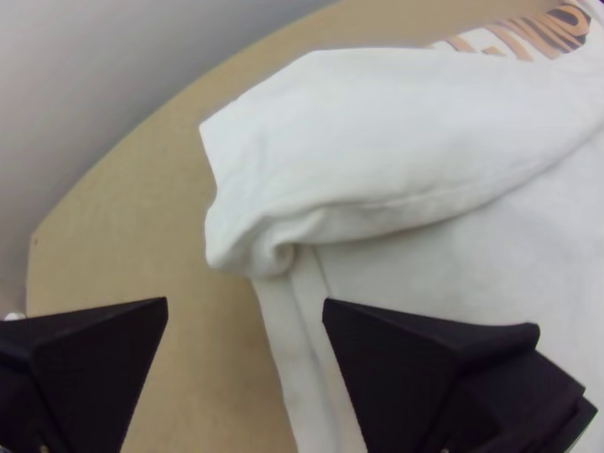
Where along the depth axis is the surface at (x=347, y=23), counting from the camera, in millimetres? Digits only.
236
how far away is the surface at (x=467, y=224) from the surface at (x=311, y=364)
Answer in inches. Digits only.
4.1
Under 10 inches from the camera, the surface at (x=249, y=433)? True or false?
true
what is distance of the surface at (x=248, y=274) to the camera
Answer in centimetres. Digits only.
13.1
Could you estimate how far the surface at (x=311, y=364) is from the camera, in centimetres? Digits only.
12.7
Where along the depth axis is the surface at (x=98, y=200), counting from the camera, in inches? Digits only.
9.3
